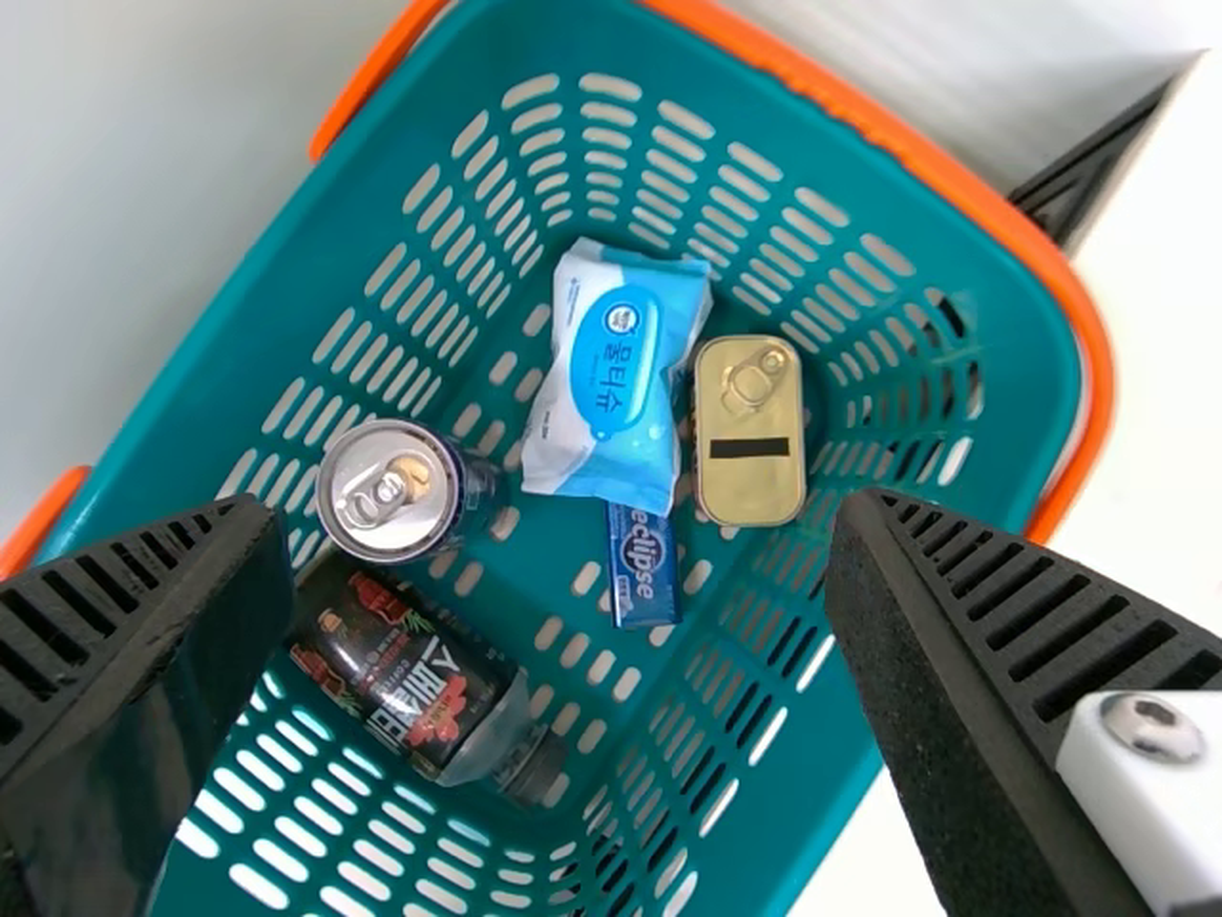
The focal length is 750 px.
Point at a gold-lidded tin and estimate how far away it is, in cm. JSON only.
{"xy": [749, 373], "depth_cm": 39.7}
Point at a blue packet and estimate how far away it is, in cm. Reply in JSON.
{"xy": [631, 314], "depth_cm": 39.0}
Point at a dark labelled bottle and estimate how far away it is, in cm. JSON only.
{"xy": [440, 696], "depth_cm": 35.9}
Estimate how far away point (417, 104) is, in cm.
25.4
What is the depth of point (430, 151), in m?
0.278
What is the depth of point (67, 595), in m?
0.087
